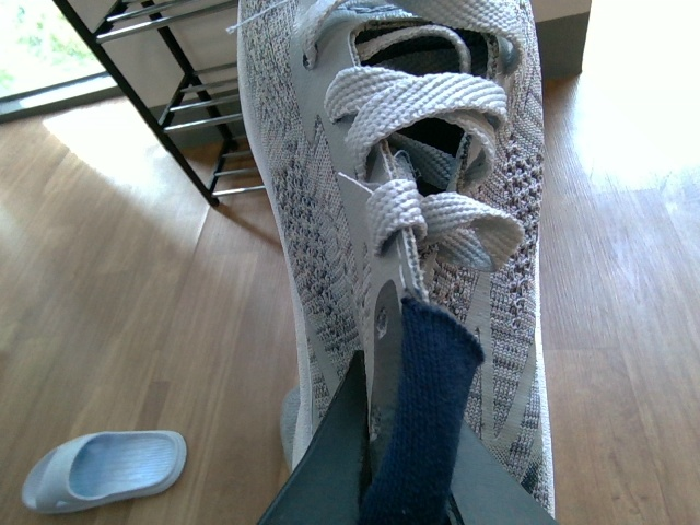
Query: depth check: pixel (49, 382) beyond pixel (252, 392)? Write 1 for yes and 0 for no.
Result: 1
Query: Depth estimate for pixel (512, 412), please.
Result: It's roughly 10 cm from the lens.
Query: Who's closer to the camera, pixel (310, 312) or pixel (415, 376)?
Result: Pixel (415, 376) is nearer the lens.
Query: Give me the depth of pixel (628, 94).
Result: Estimated at 79 cm.
Query: Report the depth value at pixel (654, 127).
Result: It's about 73 cm away.
Query: What's the length of the vector from pixel (49, 382) to pixel (628, 94)?
Result: Roughly 115 cm in a straight line.
